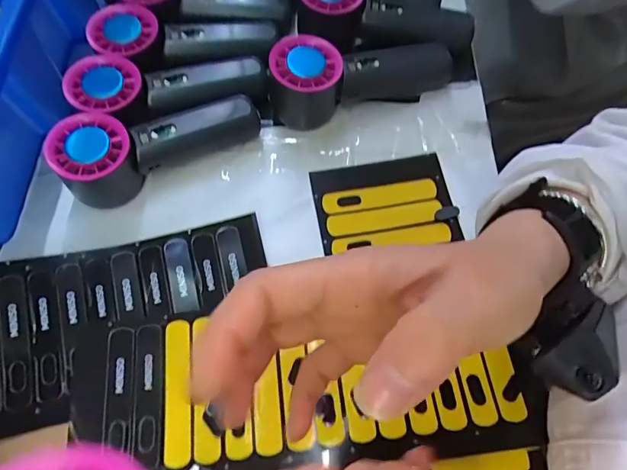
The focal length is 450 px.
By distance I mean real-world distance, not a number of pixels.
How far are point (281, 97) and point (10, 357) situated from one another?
28.1cm

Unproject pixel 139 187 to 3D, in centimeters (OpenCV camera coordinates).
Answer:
(-13.9, -3.8, 36.0)

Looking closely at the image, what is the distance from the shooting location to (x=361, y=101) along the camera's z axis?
392mm

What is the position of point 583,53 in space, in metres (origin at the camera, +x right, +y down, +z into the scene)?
(0.349, -0.235, 0.583)

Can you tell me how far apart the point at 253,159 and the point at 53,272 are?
0.174 m

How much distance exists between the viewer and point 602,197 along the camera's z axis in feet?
0.778

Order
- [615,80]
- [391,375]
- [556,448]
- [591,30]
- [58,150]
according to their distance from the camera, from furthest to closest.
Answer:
[615,80], [591,30], [58,150], [556,448], [391,375]

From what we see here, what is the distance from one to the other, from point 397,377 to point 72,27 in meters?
0.458

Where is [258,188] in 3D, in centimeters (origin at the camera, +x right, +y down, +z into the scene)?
(-4.6, -4.0, 38.2)

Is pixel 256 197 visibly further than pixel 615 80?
No

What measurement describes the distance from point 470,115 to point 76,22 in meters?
0.373

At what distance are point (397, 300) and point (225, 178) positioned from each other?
25.2 cm

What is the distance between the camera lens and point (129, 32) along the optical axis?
0.376 meters

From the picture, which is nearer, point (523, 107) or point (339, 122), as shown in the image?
point (339, 122)

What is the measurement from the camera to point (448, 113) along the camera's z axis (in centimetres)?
39.0

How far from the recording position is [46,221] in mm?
362

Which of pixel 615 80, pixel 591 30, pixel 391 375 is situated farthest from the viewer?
pixel 615 80

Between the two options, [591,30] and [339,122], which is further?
[591,30]

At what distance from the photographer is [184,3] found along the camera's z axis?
1.323 ft

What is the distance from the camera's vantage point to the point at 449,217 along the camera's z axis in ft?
1.134

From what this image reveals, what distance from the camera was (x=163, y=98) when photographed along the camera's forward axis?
365mm

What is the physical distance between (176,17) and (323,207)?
218 millimetres

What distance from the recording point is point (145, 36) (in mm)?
374
